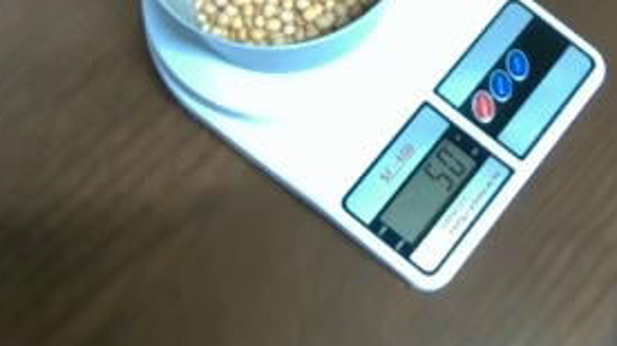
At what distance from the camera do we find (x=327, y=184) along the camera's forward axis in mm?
341

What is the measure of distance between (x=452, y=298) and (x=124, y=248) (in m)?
0.162

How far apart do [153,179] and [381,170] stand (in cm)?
11.7

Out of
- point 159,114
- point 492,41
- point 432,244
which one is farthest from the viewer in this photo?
point 159,114

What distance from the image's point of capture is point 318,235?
35.6cm

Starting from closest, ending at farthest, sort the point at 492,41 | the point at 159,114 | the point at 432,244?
the point at 432,244 → the point at 492,41 → the point at 159,114

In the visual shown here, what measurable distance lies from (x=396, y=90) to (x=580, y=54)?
0.095 metres

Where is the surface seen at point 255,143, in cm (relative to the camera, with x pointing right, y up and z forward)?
(-2.4, 1.3, 35.0)

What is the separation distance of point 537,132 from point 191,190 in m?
0.174

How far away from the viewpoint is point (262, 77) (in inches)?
13.45

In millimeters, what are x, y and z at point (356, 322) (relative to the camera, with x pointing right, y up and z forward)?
(23, -71, 340)

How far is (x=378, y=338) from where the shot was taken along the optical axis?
0.336 m

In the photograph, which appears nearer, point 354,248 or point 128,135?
point 354,248

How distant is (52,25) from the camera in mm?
410

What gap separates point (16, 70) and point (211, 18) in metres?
0.126

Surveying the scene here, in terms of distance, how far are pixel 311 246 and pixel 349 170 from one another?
43 mm

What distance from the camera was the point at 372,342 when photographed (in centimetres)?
33.6

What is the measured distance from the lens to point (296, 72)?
339 millimetres

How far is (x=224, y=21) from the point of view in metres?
0.342

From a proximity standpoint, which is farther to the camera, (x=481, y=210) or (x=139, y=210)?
(x=139, y=210)

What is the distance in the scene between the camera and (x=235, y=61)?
327 mm

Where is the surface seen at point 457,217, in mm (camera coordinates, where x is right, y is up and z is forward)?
(70, -21, 337)
